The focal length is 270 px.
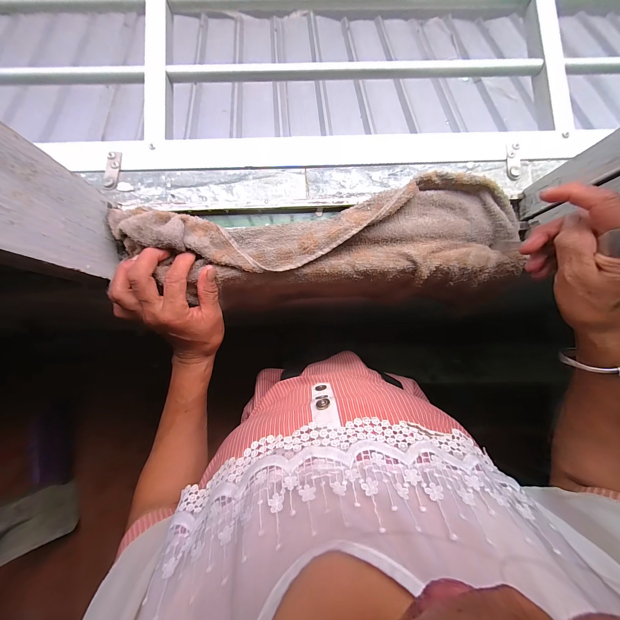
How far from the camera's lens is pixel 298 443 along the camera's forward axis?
240 millimetres

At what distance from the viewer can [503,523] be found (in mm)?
176

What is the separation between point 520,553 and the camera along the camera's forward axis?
162 mm

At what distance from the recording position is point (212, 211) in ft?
1.09

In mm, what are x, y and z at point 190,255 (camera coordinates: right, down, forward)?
(-137, -62, 308)

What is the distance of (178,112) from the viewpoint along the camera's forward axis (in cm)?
132.0

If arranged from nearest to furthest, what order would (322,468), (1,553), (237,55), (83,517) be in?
1. (322,468)
2. (1,553)
3. (83,517)
4. (237,55)

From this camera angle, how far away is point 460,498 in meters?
0.19

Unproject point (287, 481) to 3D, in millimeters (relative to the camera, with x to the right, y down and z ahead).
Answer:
(-17, 131, 207)

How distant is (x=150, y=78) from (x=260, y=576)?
1.763ft

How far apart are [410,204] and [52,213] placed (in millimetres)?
365

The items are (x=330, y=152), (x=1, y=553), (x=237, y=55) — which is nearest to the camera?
(x=330, y=152)

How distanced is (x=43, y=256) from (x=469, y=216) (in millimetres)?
438

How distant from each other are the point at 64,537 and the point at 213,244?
1635 mm

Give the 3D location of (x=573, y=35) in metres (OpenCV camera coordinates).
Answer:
(0.371, -0.386, 0.380)

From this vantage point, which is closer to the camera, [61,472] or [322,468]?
[322,468]

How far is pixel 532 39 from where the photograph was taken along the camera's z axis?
0.39m

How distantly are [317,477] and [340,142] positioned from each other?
1.558 feet

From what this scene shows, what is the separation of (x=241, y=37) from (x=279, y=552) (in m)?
2.31

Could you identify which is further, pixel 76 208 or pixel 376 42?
pixel 376 42

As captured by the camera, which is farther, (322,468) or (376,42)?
(376,42)

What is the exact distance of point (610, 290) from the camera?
21.8 cm

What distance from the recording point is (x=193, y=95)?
1.40 m
